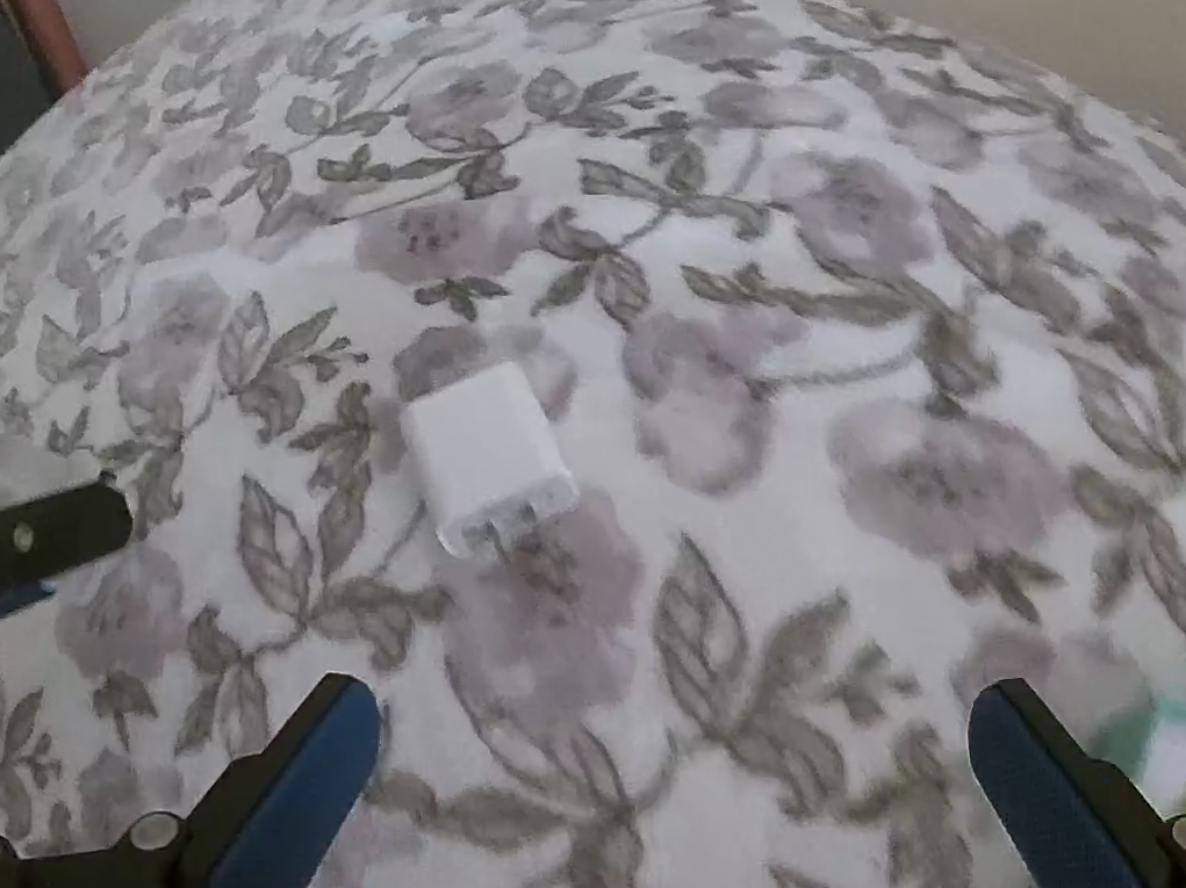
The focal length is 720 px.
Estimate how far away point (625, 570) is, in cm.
20.3
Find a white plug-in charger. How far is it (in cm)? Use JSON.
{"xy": [483, 446], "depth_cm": 19.5}
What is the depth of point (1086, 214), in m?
0.267
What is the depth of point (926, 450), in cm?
21.6
